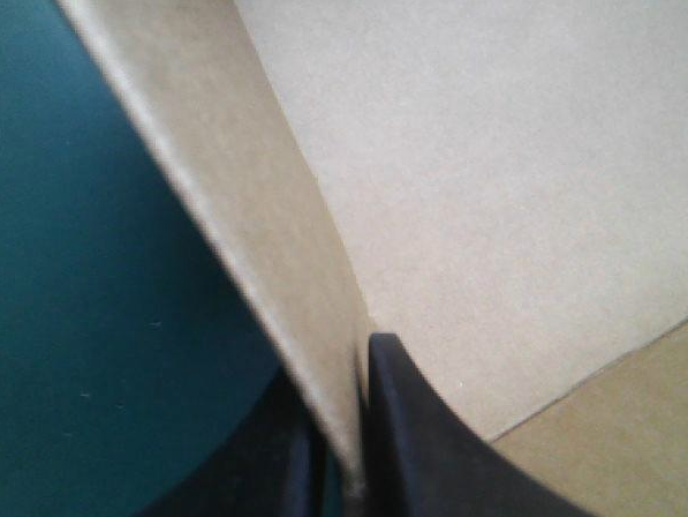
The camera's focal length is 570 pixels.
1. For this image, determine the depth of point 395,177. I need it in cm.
About 18.0cm.
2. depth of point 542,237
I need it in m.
Looks like 0.196m.
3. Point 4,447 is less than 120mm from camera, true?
no
